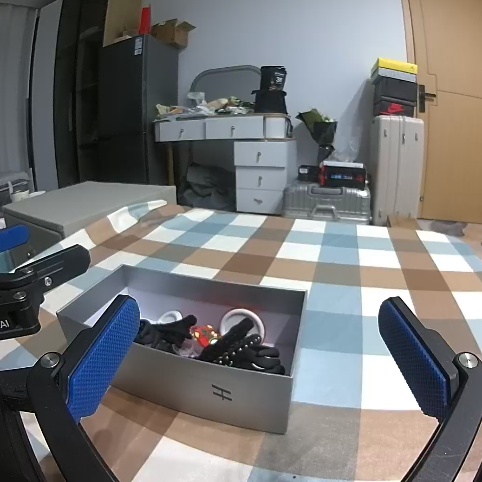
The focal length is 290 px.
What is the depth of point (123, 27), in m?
1.97
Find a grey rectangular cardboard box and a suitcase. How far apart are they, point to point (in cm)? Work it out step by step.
Grey rectangular cardboard box: pixel (231, 396), depth ≈ 14.5 cm
Suitcase: pixel (305, 201), depth ≈ 150.7 cm
Gap across the image ≈ 31.4 cm
Depth gap = 150.7 − 14.5 = 136.2 cm
Distance = √(gap across the image² + depth gap²) = √(31.4² + 136.2²) = 139.8 cm
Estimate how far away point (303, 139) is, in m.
2.05
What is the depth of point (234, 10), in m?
1.94
